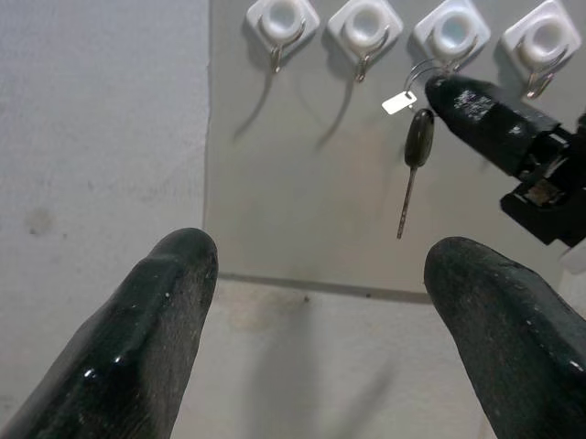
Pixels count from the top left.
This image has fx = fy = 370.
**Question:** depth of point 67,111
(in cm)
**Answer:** 29.9 cm

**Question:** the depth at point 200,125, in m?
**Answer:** 0.294 m

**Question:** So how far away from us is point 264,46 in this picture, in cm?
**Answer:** 27.4 cm

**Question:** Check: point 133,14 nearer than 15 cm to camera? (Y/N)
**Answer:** N

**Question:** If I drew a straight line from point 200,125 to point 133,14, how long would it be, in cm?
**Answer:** 9.4 cm

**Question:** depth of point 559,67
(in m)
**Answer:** 0.259 m

